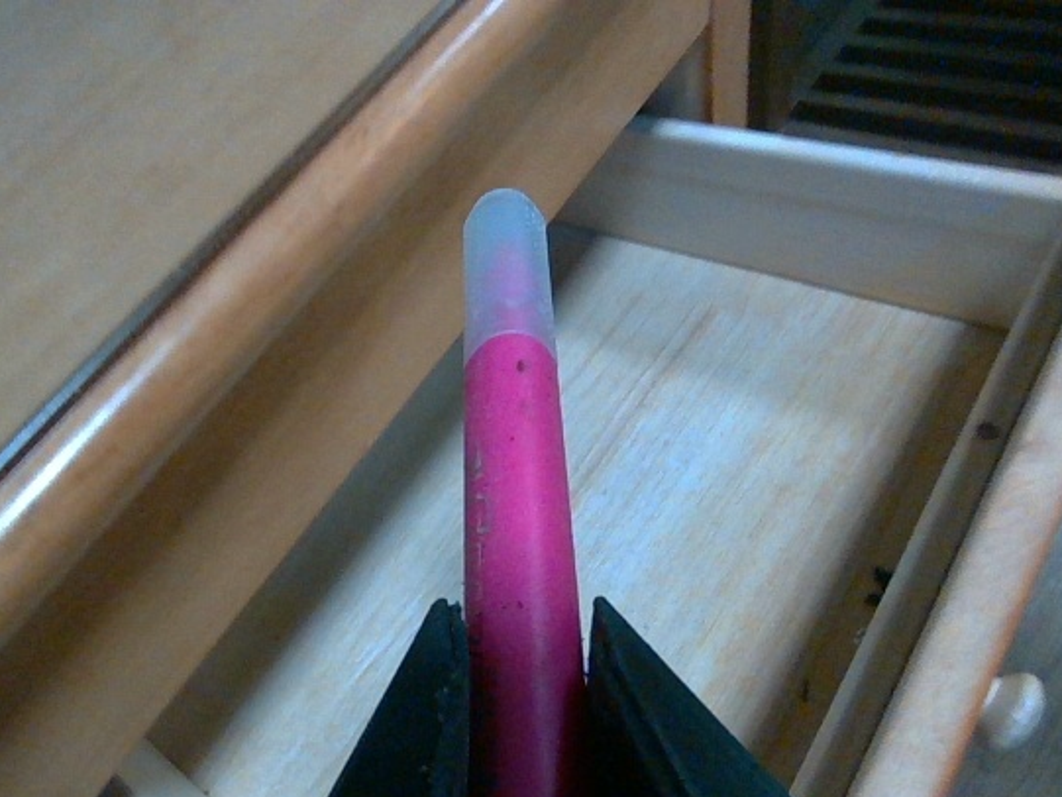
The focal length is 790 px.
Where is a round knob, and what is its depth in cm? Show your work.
Location: (1015, 701)
Endpoints: (1012, 676), (1012, 746)
Apparent size = 746 - 676 = 70 px
Actual size ≈ 2.0 cm
Distance = focal length * actual size / apparent size = 790 * 2.0 / 70 = 22.6 cm
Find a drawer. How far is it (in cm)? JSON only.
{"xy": [815, 371], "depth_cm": 33.7}
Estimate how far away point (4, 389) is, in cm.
16.4
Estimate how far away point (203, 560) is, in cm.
20.5
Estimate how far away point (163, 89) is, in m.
0.217
